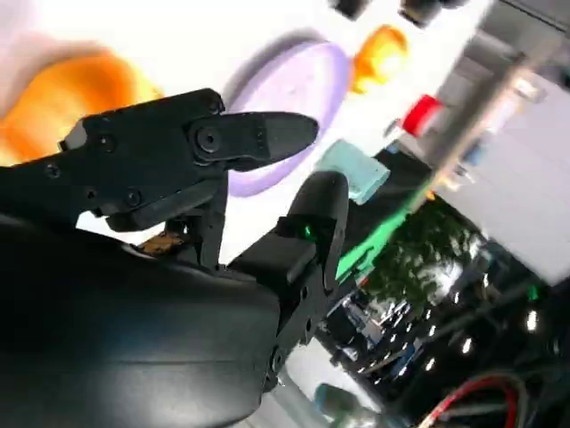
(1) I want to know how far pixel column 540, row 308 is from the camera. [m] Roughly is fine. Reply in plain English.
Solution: 4.2 metres.
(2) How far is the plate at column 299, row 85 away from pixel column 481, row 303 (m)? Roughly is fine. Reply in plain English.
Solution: I get 5.1 metres.
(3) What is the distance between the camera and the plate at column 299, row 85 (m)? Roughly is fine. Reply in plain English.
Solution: Depth: 0.4 metres.
